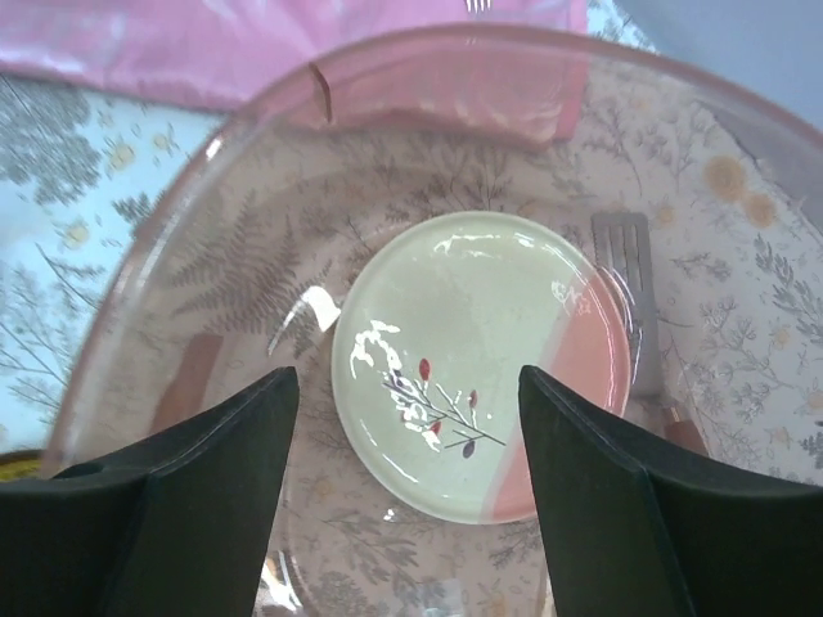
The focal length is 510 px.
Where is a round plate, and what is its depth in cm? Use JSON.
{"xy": [472, 296], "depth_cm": 35.8}
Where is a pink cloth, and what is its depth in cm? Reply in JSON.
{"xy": [203, 54], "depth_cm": 32.6}
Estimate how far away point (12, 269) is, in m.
0.31
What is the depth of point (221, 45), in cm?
33.3
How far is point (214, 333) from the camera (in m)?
0.33
